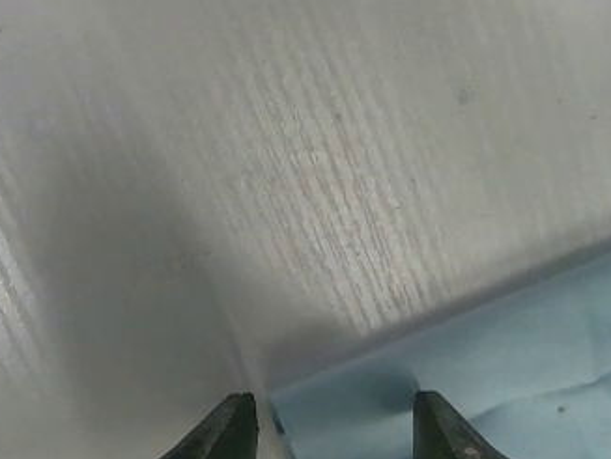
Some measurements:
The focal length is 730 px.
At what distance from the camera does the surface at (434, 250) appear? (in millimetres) Roughly 154 mm
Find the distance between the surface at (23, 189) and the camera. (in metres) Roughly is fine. Roughly 0.13 m
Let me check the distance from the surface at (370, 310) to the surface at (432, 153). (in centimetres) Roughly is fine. Roughly 3 cm
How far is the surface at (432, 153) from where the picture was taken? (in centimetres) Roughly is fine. Roughly 15 cm
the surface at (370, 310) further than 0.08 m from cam Yes
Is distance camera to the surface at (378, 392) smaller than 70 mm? No
